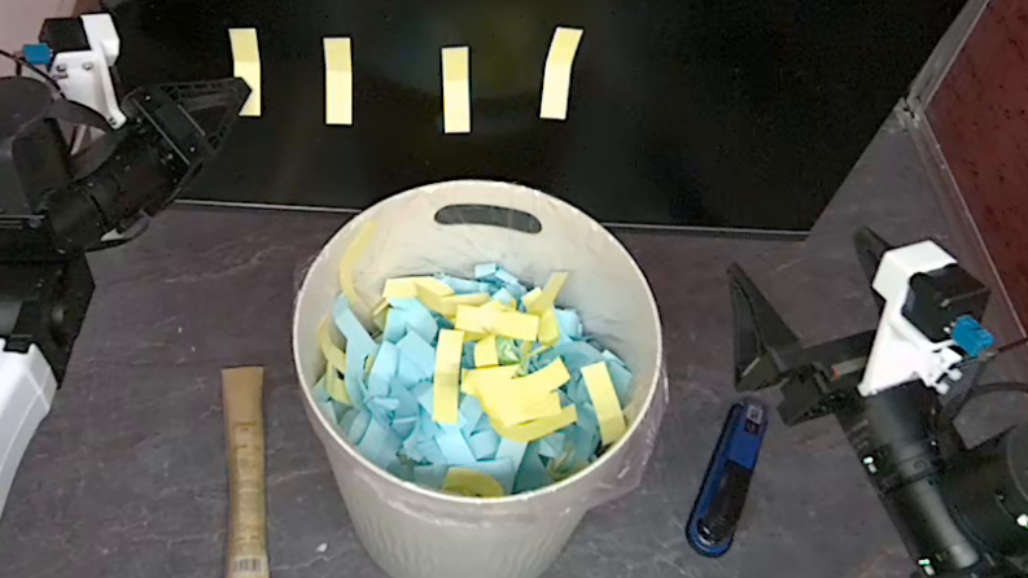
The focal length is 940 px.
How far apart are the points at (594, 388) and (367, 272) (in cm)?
20.3
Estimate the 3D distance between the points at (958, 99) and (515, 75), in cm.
78.1
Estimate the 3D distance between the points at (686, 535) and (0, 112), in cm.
69.2
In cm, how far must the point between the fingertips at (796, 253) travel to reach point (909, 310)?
12.1
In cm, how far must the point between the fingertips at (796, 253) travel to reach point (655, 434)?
15.7
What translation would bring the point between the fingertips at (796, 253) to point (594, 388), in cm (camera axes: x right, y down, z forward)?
-11.8, 11.3, 9.6
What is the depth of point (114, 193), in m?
0.615
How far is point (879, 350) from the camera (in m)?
0.525
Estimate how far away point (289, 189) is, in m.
1.101
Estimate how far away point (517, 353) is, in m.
0.735
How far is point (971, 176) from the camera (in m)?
1.166
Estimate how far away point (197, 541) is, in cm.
86.0
